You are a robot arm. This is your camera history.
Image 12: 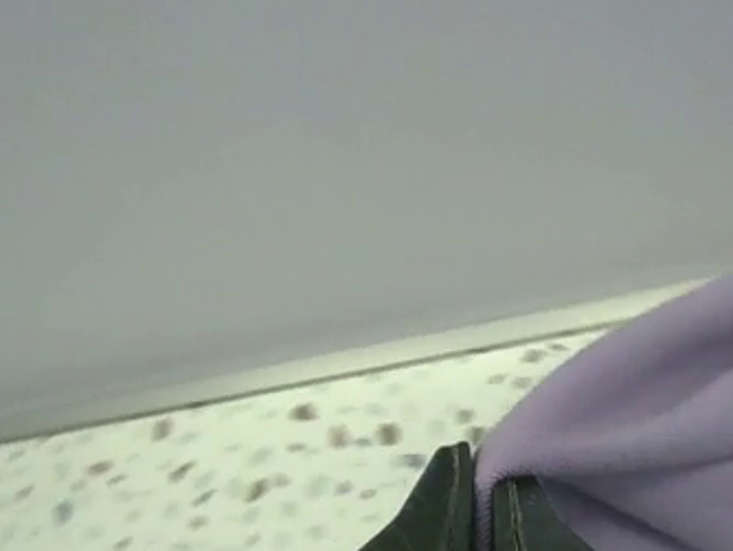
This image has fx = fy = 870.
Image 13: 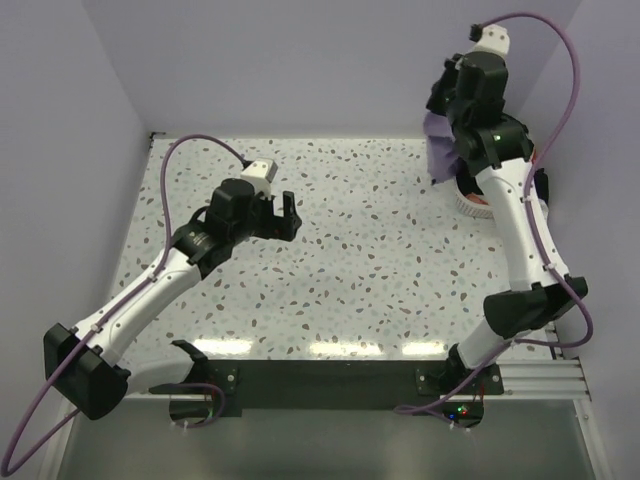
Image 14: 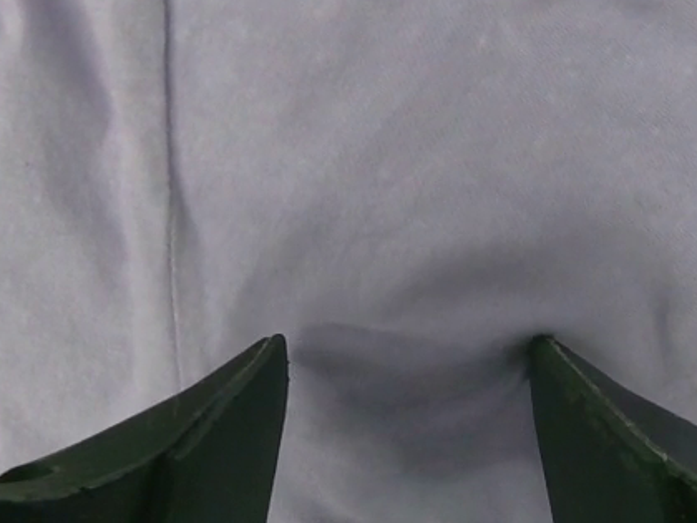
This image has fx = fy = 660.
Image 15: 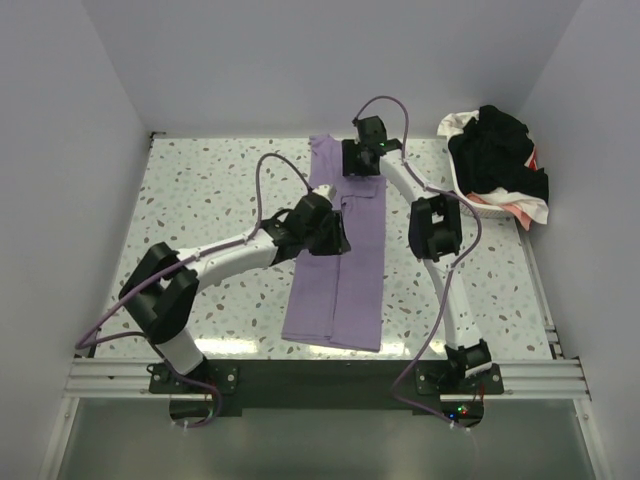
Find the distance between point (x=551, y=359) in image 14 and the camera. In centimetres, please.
12.6 cm
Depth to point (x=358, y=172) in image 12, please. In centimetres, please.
54.6 cm
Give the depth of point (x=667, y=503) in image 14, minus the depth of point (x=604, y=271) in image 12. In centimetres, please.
-55.2 cm
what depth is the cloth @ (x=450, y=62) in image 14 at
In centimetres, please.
14.4 cm
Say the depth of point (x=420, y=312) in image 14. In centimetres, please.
15.7 cm
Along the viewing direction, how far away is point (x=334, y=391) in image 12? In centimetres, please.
69.3 cm
